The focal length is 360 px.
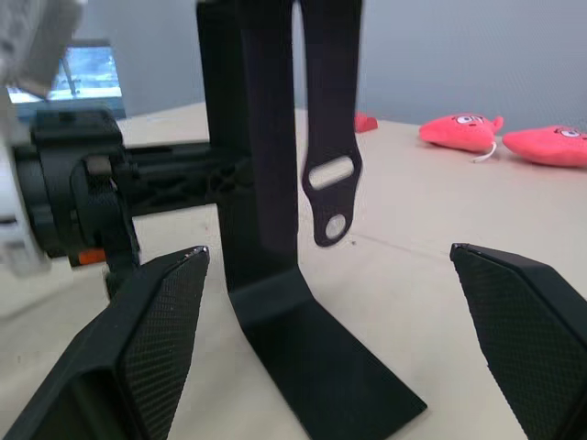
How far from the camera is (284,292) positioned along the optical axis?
23.7cm

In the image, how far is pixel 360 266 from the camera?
271 millimetres

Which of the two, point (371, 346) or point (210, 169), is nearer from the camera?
point (210, 169)

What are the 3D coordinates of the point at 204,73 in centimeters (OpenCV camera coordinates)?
(-4.4, -7.3, 18.0)

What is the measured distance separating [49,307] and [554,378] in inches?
10.74

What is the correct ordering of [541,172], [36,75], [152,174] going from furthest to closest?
[541,172] > [152,174] > [36,75]

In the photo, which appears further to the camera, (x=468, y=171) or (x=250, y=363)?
(x=468, y=171)

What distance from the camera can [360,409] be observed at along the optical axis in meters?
0.169

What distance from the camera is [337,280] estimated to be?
257 millimetres

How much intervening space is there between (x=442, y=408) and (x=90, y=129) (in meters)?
0.193

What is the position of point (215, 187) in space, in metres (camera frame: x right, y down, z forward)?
(-0.037, -0.016, 0.171)

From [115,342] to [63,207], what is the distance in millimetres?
91

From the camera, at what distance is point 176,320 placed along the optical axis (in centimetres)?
7.7

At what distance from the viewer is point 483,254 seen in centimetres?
8.7

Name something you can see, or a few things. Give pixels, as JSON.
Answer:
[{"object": "stand", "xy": [266, 184]}]

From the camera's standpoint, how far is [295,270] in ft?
0.811

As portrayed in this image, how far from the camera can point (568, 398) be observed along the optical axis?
6.0 centimetres

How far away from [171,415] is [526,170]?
49.0 cm
